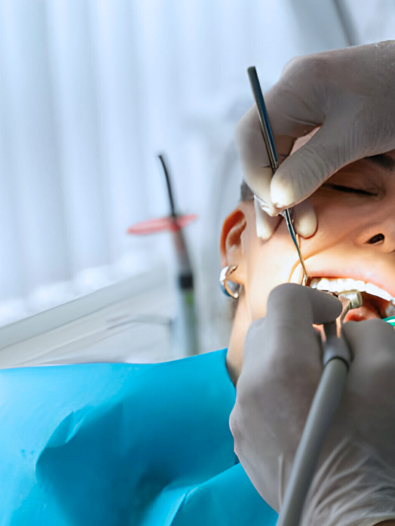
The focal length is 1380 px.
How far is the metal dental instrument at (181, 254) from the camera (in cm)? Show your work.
Edge pixels: (164, 156), (187, 356)
Real span ≈ 12.5 cm
Span in pixels = √((187 - 164)² + (356 - 156)²) = 201 px
Depth = focal length · real span / span in pixels = 1380 · 12.5 / 201 = 85.8 cm
